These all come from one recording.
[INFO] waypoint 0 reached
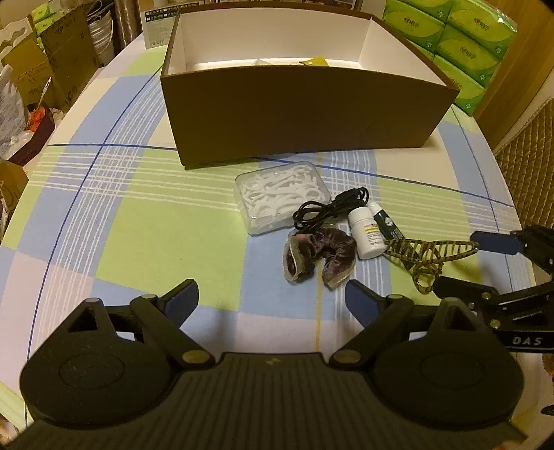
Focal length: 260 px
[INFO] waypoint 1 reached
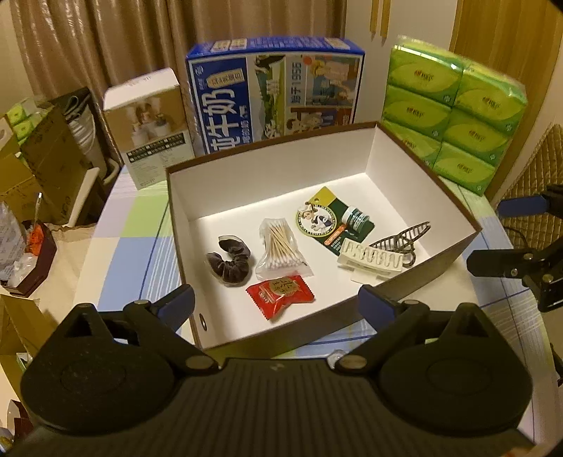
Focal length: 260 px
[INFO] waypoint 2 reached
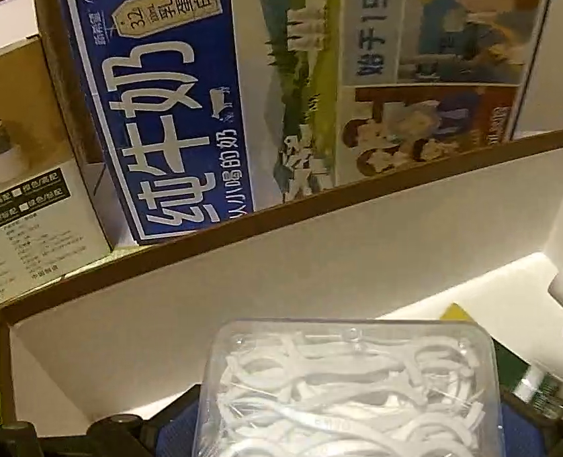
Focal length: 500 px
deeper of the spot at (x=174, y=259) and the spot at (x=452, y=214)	the spot at (x=452, y=214)
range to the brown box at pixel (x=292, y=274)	9.7 inches
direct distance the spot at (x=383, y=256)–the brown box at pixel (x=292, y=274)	2.1 inches
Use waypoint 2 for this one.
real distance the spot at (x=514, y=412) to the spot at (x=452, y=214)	6.5 inches
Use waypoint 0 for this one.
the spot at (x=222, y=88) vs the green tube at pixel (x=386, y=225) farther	the green tube at pixel (x=386, y=225)
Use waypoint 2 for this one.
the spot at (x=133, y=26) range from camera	9.7 inches
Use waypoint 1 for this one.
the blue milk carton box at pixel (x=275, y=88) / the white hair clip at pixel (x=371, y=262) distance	11.7 inches
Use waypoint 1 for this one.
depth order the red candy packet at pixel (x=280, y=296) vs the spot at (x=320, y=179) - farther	the spot at (x=320, y=179)
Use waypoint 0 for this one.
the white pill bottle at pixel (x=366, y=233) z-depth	9.0 inches
